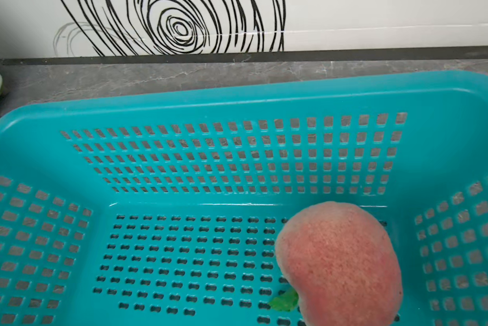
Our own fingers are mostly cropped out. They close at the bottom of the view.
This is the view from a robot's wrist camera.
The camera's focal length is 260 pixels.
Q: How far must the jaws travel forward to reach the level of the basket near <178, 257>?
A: 11.2 cm
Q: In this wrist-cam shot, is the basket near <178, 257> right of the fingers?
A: No
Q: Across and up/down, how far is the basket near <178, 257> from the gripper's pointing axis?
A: 7.6 cm to the left and 8.3 cm down
